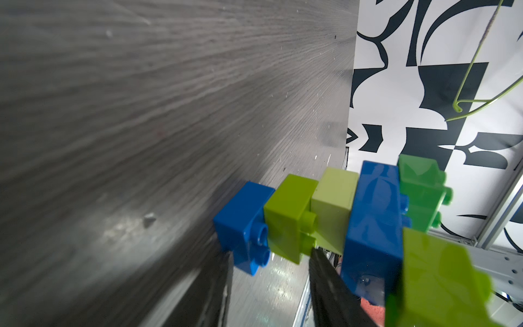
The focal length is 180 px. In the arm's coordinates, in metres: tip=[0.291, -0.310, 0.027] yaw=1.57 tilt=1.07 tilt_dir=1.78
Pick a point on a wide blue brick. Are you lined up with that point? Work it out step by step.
Wide blue brick: pixel (373, 221)
Where the gripper would land if it went straight down: (240, 250)
Gap right in the image ≈ 0.009 m
Gap up in the image ≈ 0.032 m
Image right, in the arm's axes = (cos(yaw), sin(yaw)) = (cos(1.57), sin(1.57)) = (0.001, 1.000)
Image up, in the arm's axes = (-sin(yaw), cos(yaw)) = (-1.000, 0.001)
Move = gap right × image right + gap up × image up = 0.009 × (0.001, 1.000) + 0.032 × (-1.000, 0.001) = (-0.032, 0.009) m
Goal = tip + move = (0.291, -0.310) + (-0.032, 0.009) = (0.259, -0.301) m
Distance to move = √((-0.032)² + 0.009²) = 0.033 m
Lined up (within 0.02 m)? 0.033 ≥ 0.02, so no
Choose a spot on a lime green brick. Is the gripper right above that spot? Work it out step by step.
Lime green brick: pixel (285, 218)
Where the gripper would land if it went straight down: (240, 250)
Gap right in the image ≈ -0.003 m
Gap up in the image ≈ 0.029 m
Image right, in the arm's axes = (cos(yaw), sin(yaw)) = (cos(1.57), sin(1.57)) = (0.001, 1.000)
Image up, in the arm's axes = (-sin(yaw), cos(yaw)) = (-1.000, 0.001)
Move = gap right × image right + gap up × image up = -0.003 × (0.001, 1.000) + 0.029 × (-1.000, 0.001) = (-0.029, -0.003) m
Goal = tip + move = (0.291, -0.310) + (-0.029, -0.003) = (0.262, -0.313) m
Distance to move = √((-0.029)² + (-0.003)²) = 0.029 m
Lined up (within 0.02 m)? 0.029 ≥ 0.02, so no
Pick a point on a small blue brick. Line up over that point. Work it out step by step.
Small blue brick: pixel (243, 224)
Where the gripper would land if it went straight down: (240, 250)
Gap right in the image ≈ -0.014 m
Gap up in the image ≈ 0.029 m
Image right, in the arm's axes = (cos(yaw), sin(yaw)) = (cos(1.57), sin(1.57)) = (0.001, 1.000)
Image up, in the arm's axes = (-sin(yaw), cos(yaw)) = (-1.000, 0.001)
Move = gap right × image right + gap up × image up = -0.014 × (0.001, 1.000) + 0.029 × (-1.000, 0.001) = (-0.029, -0.014) m
Goal = tip + move = (0.291, -0.310) + (-0.029, -0.014) = (0.262, -0.324) m
Distance to move = √((-0.029)² + (-0.014)²) = 0.032 m
Already lined up (within 0.02 m)? 0.032 ≥ 0.02, so no
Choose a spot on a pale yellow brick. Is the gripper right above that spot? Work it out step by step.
Pale yellow brick: pixel (334, 203)
Where the gripper would land if it went straight down: (240, 250)
Gap right in the image ≈ 0.011 m
Gap up in the image ≈ 0.034 m
Image right, in the arm's axes = (cos(yaw), sin(yaw)) = (cos(1.57), sin(1.57)) = (0.001, 1.000)
Image up, in the arm's axes = (-sin(yaw), cos(yaw)) = (-1.000, 0.001)
Move = gap right × image right + gap up × image up = 0.011 × (0.001, 1.000) + 0.034 × (-1.000, 0.001) = (-0.034, 0.011) m
Goal = tip + move = (0.291, -0.310) + (-0.034, 0.011) = (0.257, -0.299) m
Distance to move = √((-0.034)² + 0.011²) = 0.036 m
Lined up (within 0.02 m)? 0.036 ≥ 0.02, so no
